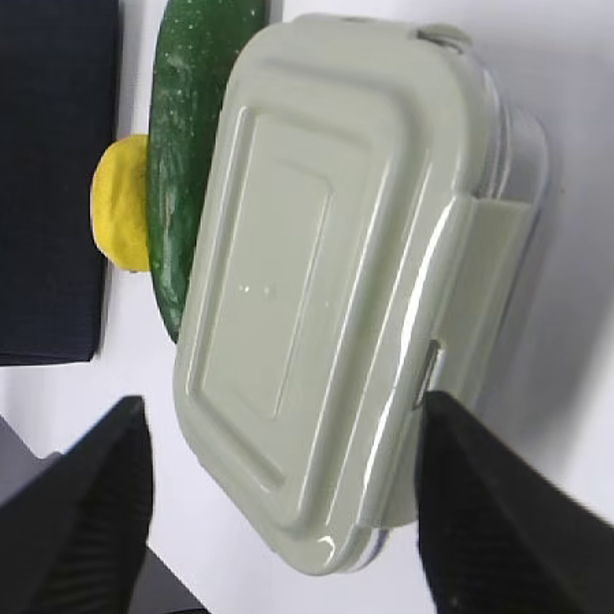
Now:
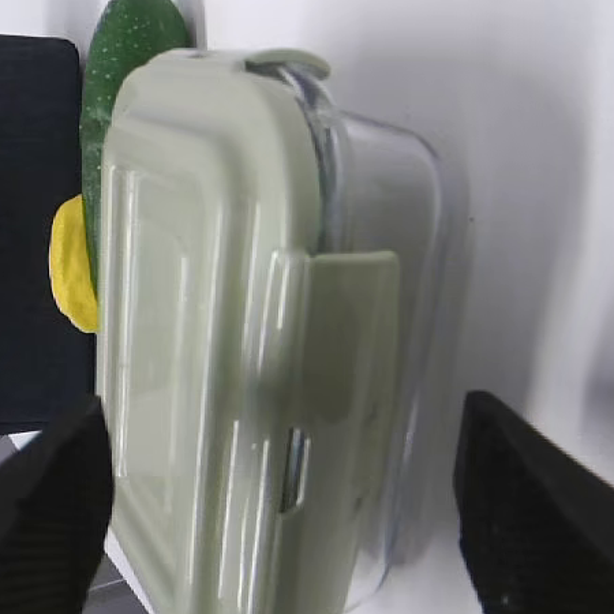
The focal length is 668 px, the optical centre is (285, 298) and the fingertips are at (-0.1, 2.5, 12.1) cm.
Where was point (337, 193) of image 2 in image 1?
[500, 150]
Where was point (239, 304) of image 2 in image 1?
[397, 235]
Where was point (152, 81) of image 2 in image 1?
[306, 37]
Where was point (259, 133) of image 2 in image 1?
[440, 91]
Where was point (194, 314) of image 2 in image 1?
[340, 242]
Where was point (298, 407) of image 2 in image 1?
[440, 323]
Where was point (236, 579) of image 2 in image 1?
[360, 466]
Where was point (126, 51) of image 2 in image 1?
[210, 5]
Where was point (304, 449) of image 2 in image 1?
[437, 359]
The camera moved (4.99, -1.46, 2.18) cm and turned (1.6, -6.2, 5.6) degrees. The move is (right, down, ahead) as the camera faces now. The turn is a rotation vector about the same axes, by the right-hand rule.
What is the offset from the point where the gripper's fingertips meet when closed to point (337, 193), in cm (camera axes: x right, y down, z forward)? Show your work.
Match in image 1: (500, 150)
Lens distortion: small
Without the rotation = (500, 150) rotated by (-1.6, 6.2, -5.6) degrees = (566, 139)
Shift in x = 566 − 337 = 229 px
Pixels from centre = 566 − 285 = 281 px
Depth = (focal length × move right − pixels from centre × move ahead) / shift = (668 × 4.99 − 281 × 2.18) / 229 = (3333.32 − 612.58) / 229 = 2720.74 / 229 = 11.9 cm
Right of the camera = (x − centre x) × depth / focal length = (337 − 285) × 11.9 / 668 = 0.9 cm
Down from the camera = (y − centre y) × depth / focal length = (193 − 298) × 11.9 / 668 = -1.9 cm
Offset = (right, down, depth) − fingertips = (0.9, -1.9, 11.9) − (-0.1, 2.5, 12.1) = (1.0, -4.4, -0.2) cm
Is that point where the fingertips would close? no
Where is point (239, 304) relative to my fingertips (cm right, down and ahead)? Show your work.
Match in image 1: (397, 235)
Lens distortion: small
Without the rotation = (397, 235) rotated by (-1.6, 6.2, -5.6) degrees = (467, 238)
Shift in x = 467 − 239 = 228 px
Pixels from centre = 467 − 285 = 182 px
Depth = (focal length × move right − pixels from centre × move ahead) / shift = (668 × 4.99 − 182 × 2.18) / 228 = (3333.32 − 396.76) / 228 = 2936.56 / 228 = 12.9 cm
Right of the camera = (x − centre x) × depth / focal length = (239 − 285) × 12.9 / 668 = -0.9 cm
Down from the camera = (y − centre y) × depth / focal length = (304 − 298) × 12.9 / 668 = 0.1 cm
Offset = (right, down, depth) − fingertips = (-0.9, 0.1, 12.9) − (-0.1, 2.5, 12.1) = (-0.8, -2.4, 0.8) cm
Is that point where the fingertips would close? no
